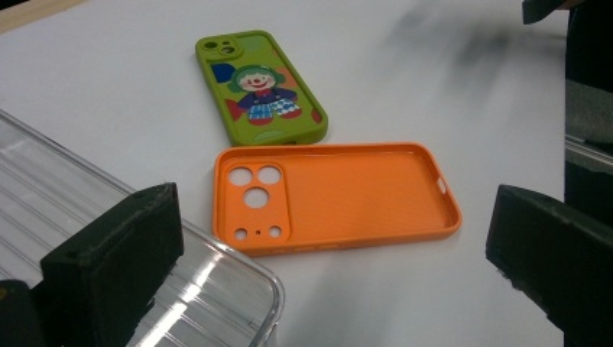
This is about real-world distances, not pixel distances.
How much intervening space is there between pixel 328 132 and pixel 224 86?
9.5 cm

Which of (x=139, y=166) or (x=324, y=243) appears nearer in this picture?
(x=324, y=243)

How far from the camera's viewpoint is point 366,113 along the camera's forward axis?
273 millimetres

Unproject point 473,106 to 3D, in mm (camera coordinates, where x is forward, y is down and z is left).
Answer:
(294, -64, -157)

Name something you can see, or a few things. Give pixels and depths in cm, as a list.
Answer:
- orange case (333, 195): 21.2 cm

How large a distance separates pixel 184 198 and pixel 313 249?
0.089 metres

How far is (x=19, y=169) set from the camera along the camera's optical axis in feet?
0.670

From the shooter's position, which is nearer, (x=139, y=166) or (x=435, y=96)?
(x=139, y=166)

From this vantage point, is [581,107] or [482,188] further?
[581,107]

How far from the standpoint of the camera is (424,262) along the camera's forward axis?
192 millimetres

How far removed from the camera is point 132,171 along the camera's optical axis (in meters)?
0.212

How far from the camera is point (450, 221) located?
0.684 feet

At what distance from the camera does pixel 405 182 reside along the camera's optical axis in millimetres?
225

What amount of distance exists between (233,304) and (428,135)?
200 millimetres

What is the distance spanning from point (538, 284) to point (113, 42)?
369 mm

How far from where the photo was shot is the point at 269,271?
7.03 inches

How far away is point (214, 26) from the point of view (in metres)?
0.338

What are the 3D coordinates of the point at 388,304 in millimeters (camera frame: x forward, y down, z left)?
(173, 72, -45)
